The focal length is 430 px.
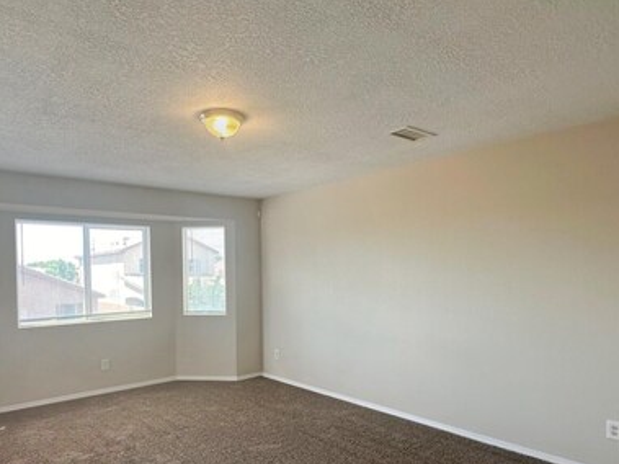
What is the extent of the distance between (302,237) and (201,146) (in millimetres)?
2134

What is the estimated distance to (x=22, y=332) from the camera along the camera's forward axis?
4.31m

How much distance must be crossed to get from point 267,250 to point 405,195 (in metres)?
2.20

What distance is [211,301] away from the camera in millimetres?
5610

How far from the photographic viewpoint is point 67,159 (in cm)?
376

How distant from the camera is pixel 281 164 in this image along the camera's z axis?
4.10 m

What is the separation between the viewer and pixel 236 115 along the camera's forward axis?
2.78m

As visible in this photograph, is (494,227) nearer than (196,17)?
No

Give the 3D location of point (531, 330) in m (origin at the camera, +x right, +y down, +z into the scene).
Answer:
(1.71, 0.79, 3.38)

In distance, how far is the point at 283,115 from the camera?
2.90 metres

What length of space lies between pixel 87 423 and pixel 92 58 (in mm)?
3305

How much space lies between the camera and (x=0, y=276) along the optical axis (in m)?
4.24

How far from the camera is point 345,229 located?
15.9ft

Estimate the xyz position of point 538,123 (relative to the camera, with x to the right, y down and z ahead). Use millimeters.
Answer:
(1571, -722, 3205)

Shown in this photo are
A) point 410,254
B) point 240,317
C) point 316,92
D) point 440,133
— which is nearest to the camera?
point 316,92

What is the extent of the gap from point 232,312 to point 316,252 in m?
1.39

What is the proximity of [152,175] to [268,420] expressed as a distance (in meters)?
2.73

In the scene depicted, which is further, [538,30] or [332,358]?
[332,358]

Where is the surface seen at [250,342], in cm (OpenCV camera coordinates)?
(-80, 151, 562)

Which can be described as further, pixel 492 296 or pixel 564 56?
pixel 492 296

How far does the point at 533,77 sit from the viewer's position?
2.47 metres

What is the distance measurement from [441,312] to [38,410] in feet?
13.7

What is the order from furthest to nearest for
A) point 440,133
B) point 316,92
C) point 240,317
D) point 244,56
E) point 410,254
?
point 240,317 > point 410,254 > point 440,133 > point 316,92 > point 244,56
